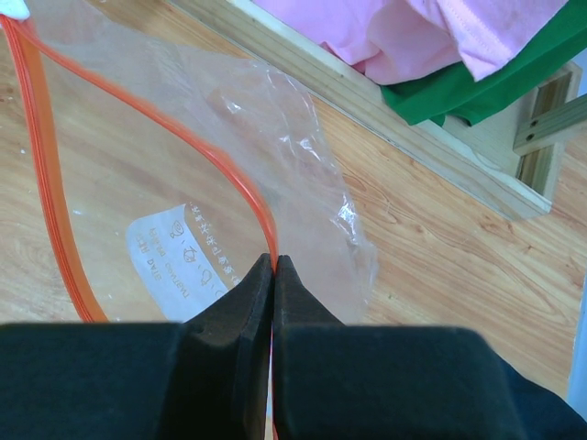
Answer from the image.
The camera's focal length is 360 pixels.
How much is the distance from the spot at pixel [228, 145] to the spot at pixel [186, 33] in inches?
5.4 inches

Determine whether the spot at pixel [278, 261] is located at a distance greater than 4 inches from the camera. Answer yes or no.
Yes

Estimate how far from the lens the spot at pixel [186, 33] is. [inches]
14.8 inches

What depth does the camera see the spot at pixel [19, 200] at in inches?
11.8 inches

What is the distance between the camera and the spot at pixel [94, 112] in inches?
13.0 inches

Where along the depth axis is the spot at pixel [14, 249], counting from the camera in inches?
11.4 inches

